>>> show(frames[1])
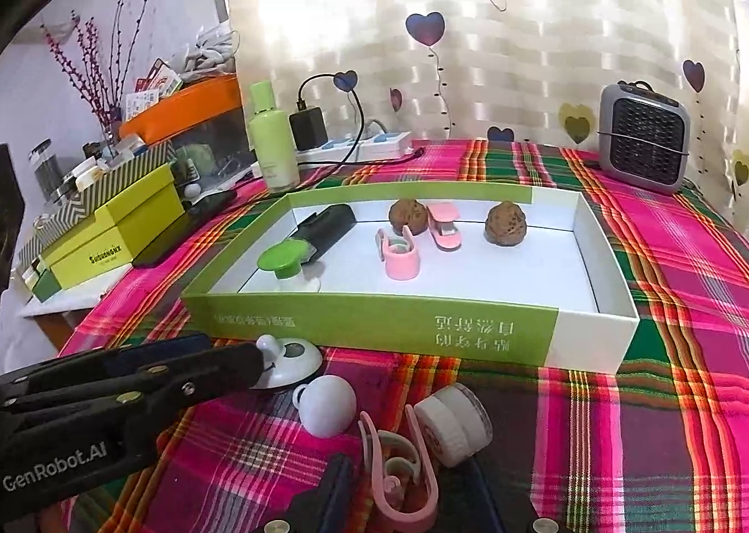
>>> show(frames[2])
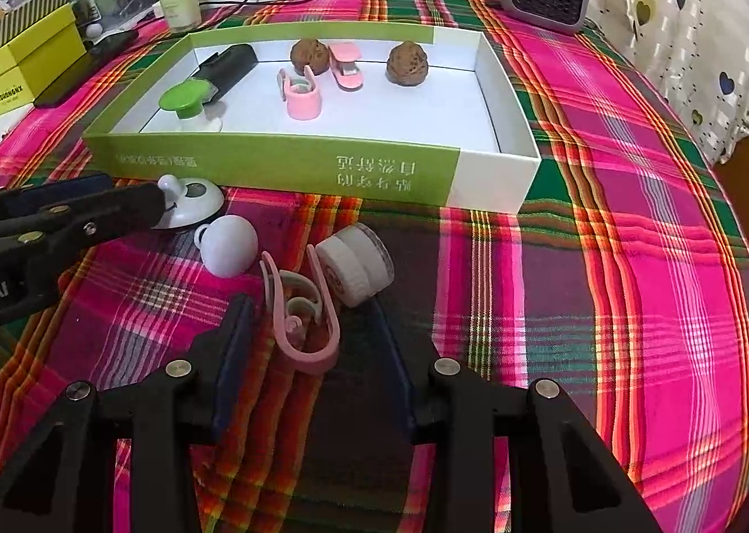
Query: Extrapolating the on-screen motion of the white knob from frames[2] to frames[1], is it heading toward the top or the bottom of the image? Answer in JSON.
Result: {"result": "the bottom"}
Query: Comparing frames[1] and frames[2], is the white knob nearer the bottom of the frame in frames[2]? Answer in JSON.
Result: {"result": "no"}
